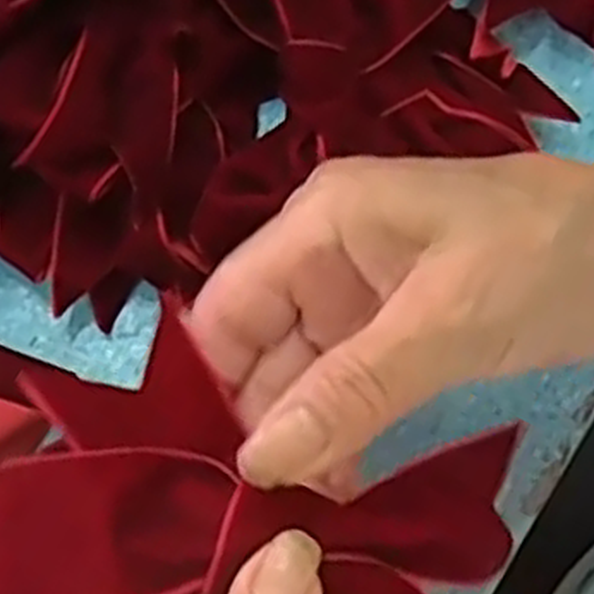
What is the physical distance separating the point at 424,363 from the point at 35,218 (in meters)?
0.15

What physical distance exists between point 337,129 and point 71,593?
0.17m

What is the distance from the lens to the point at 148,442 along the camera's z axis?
24.7cm

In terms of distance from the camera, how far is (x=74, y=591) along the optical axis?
21.6 cm

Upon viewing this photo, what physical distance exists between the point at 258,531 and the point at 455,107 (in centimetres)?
15.6

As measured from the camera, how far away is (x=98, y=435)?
0.800 ft

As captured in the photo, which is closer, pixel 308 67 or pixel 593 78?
pixel 308 67

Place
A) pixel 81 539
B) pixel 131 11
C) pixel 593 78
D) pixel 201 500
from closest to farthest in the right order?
pixel 81 539 → pixel 201 500 → pixel 131 11 → pixel 593 78

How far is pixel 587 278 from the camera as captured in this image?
23.3cm

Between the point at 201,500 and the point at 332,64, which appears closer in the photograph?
the point at 201,500

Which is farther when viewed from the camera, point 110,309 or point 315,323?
point 110,309

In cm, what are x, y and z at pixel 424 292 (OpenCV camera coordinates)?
(2.8, -0.1, 22.5)

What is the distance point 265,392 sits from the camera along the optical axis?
26.4 centimetres

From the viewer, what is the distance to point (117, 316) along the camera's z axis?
326 millimetres

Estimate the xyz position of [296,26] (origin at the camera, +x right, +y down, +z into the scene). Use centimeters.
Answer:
(0.0, -8.4, 31.8)

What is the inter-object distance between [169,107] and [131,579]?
146 mm

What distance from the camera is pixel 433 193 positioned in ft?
0.77

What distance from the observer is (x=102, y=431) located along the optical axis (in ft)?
0.80

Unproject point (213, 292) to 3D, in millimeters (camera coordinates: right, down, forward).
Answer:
(-21, -1, 252)

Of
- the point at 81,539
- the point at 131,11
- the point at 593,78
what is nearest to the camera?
the point at 81,539

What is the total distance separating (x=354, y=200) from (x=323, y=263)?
0.055 ft

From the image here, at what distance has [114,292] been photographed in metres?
0.32

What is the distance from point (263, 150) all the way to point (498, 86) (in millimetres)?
81
